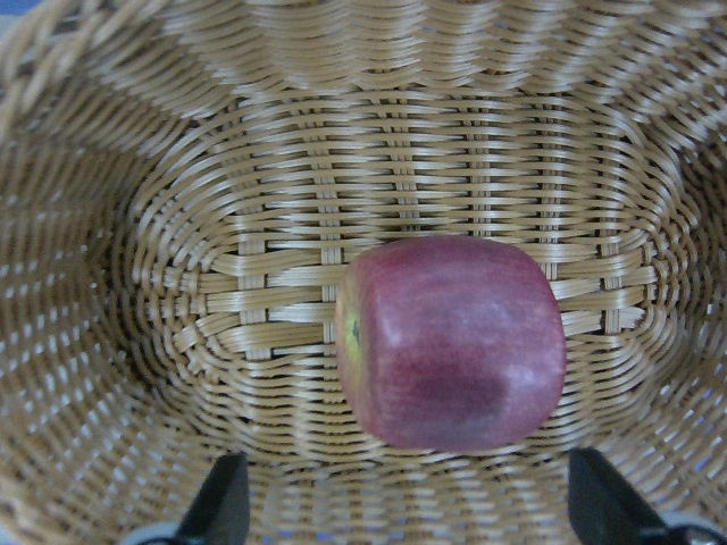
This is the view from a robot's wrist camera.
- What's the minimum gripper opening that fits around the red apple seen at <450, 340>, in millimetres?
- Probably around 81 mm.
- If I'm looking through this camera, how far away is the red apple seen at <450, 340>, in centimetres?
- It's roughly 16 cm from the lens.
